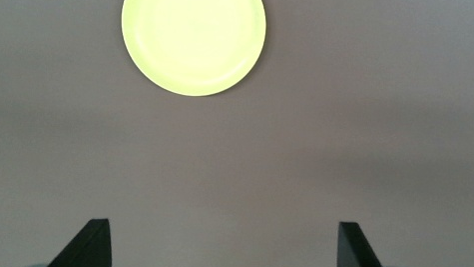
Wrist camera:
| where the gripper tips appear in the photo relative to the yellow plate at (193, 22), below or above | below |
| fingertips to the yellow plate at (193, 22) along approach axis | 36.1 cm |
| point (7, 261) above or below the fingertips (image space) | below |
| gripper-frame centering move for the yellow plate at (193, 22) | 6.6 cm left; 10.8 cm up |
